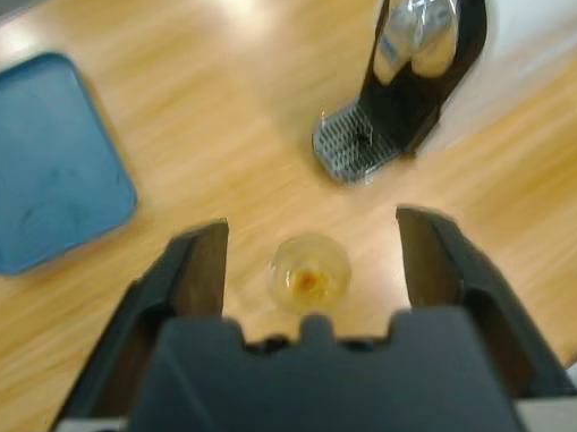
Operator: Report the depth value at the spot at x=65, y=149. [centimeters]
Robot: 39.4 centimeters
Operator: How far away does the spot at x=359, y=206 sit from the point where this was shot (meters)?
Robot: 0.374 meters
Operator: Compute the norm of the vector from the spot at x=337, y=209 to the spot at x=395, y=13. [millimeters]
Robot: 191 millimeters
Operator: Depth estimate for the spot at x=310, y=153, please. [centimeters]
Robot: 39.1 centimeters
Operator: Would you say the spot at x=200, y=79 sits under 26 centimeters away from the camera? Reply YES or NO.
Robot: NO
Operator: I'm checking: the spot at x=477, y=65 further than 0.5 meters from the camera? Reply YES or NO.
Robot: NO
